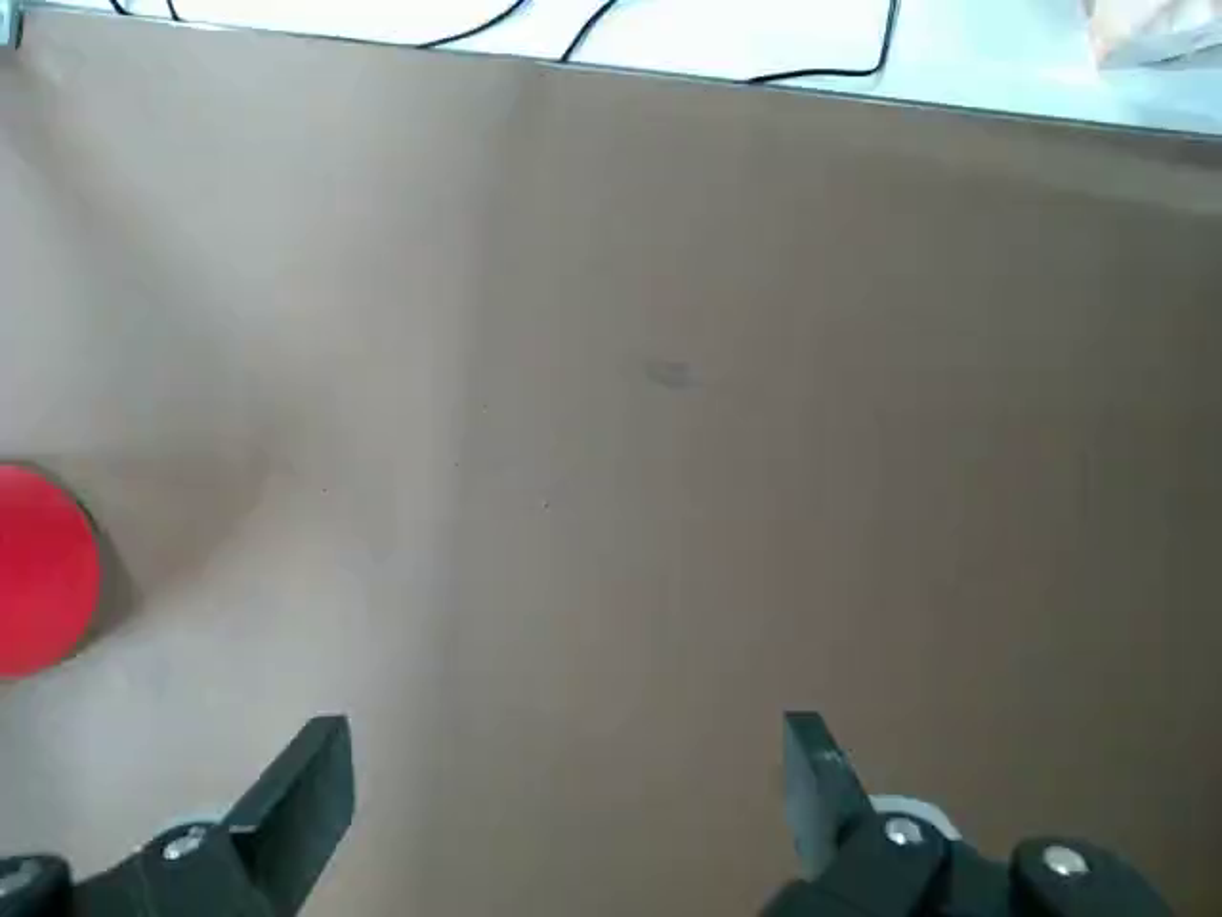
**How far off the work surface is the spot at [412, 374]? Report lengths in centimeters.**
0.0 cm.

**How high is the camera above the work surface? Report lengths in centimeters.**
64.6 cm.

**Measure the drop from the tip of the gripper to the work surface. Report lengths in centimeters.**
49.0 cm.

